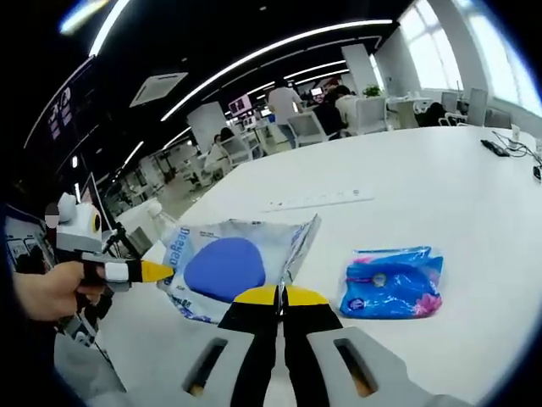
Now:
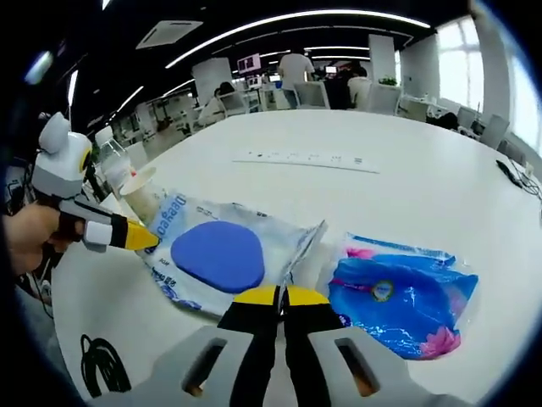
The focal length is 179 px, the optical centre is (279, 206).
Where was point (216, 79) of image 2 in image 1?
[211, 124]
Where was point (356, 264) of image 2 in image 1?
[357, 265]
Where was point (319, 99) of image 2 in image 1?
[313, 128]
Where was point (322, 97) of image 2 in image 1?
[315, 125]
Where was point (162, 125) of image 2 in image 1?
[168, 176]
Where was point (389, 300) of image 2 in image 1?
[385, 284]
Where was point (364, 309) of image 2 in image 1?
[371, 292]
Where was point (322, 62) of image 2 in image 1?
[306, 85]
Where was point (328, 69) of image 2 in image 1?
[313, 91]
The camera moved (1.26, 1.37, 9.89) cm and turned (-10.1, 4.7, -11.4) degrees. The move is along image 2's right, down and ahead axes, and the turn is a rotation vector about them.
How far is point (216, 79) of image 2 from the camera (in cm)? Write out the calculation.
In image 1: (211, 124)
Lens distortion: too large to triangulate
Estimated depth ≈ 412.2 cm
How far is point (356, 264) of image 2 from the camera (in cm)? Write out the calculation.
In image 1: (357, 265)
Lens distortion: too large to triangulate
Estimated depth ≈ 10.8 cm
